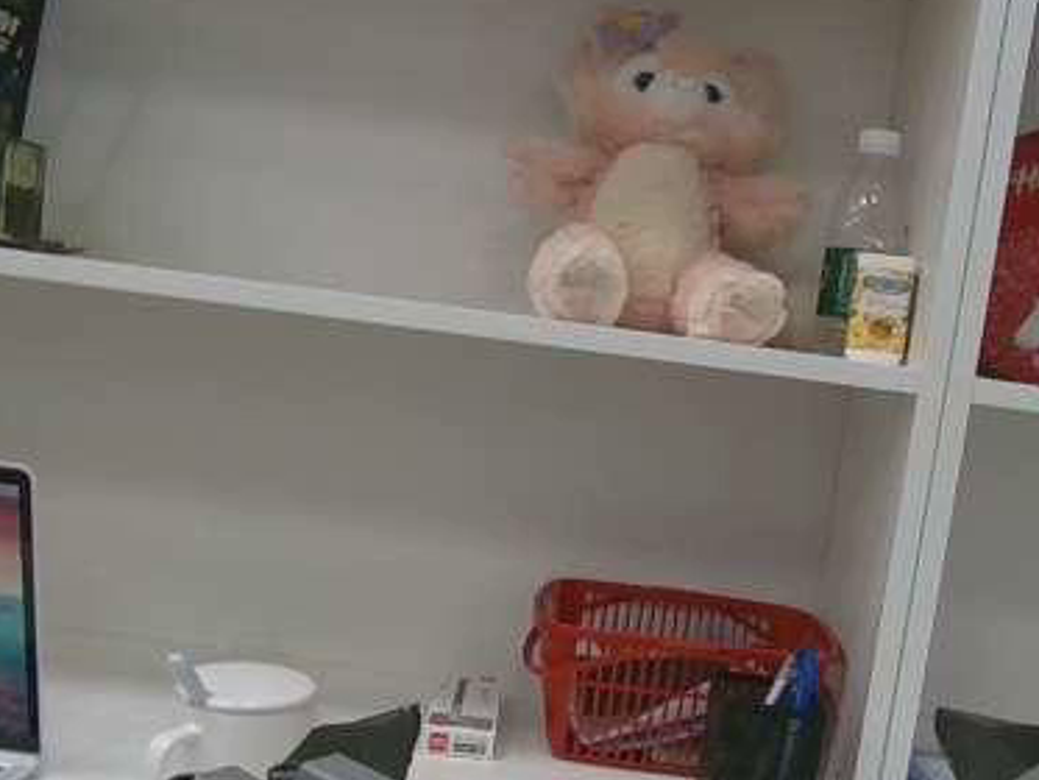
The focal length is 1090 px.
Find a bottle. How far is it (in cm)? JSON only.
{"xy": [867, 218], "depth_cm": 85.0}
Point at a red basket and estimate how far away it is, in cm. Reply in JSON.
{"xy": [625, 658], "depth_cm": 84.3}
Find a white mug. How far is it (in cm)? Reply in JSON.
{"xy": [254, 708], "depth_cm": 65.3}
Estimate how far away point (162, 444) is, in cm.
101.5
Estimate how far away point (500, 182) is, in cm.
98.4
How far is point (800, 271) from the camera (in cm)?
97.6
